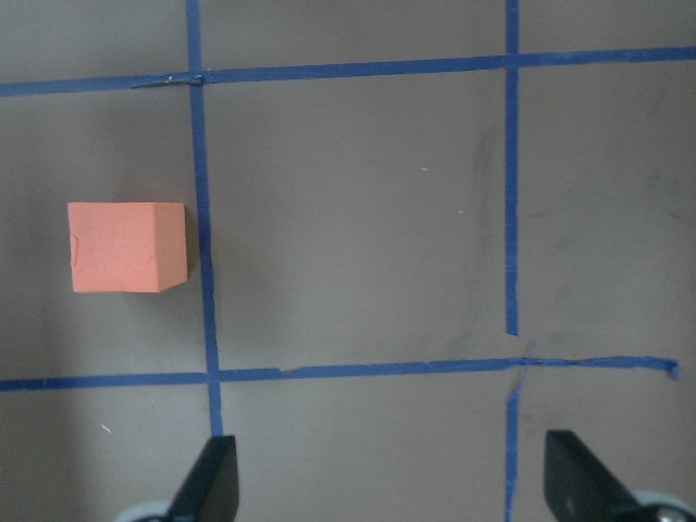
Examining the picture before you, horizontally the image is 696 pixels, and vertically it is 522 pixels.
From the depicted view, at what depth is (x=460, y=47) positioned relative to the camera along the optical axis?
1.251ft

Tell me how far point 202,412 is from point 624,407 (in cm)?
34.6

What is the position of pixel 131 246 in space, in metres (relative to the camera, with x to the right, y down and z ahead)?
(-0.148, -0.011, 0.342)

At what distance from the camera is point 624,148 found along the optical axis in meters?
0.388

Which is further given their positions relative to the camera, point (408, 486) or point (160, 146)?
point (408, 486)

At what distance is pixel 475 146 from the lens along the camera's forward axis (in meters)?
0.389

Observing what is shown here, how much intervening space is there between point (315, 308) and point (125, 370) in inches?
6.48

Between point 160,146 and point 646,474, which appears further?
point 646,474

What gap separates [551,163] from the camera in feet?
1.281

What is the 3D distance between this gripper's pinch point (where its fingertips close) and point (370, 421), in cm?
26.5

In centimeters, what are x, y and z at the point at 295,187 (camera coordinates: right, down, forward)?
(-4.2, -5.9, 39.5)

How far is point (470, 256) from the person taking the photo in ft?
1.310

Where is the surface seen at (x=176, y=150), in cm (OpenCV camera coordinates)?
(-13.4, -8.7, 39.3)

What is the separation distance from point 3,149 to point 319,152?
248 mm

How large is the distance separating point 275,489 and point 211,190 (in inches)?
9.95

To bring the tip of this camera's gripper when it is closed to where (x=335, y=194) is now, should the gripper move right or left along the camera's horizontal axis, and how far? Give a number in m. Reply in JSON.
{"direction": "left", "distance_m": 0.023}

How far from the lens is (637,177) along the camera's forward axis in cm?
39.1

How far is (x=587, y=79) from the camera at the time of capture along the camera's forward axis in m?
0.383

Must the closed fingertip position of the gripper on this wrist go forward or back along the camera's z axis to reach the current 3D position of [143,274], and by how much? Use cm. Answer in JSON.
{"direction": "forward", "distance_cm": 18.3}

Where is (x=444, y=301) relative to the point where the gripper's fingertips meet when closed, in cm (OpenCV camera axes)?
(6.4, -2.7, 24.3)

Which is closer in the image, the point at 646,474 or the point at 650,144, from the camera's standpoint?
the point at 650,144

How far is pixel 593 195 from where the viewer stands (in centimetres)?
39.3

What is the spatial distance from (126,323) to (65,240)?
0.267ft

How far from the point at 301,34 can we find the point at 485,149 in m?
0.165

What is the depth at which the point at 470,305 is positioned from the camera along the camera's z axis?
404 millimetres
